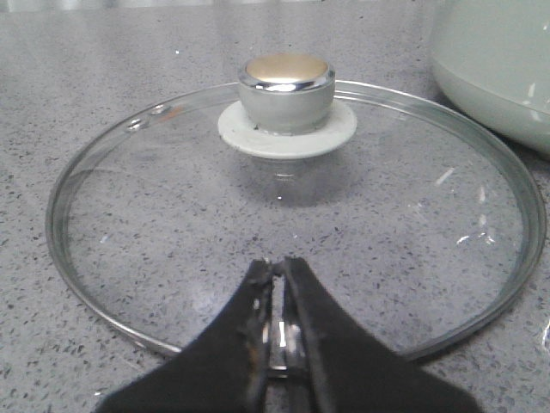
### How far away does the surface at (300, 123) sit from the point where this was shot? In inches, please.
Around 7.9 in.

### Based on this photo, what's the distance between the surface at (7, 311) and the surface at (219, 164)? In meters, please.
About 0.127 m apart.

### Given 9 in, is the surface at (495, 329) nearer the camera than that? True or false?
True

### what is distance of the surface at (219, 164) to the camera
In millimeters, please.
That's 252 mm.

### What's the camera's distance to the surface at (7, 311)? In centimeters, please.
The depth is 16.8 cm.

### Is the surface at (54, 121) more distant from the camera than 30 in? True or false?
False

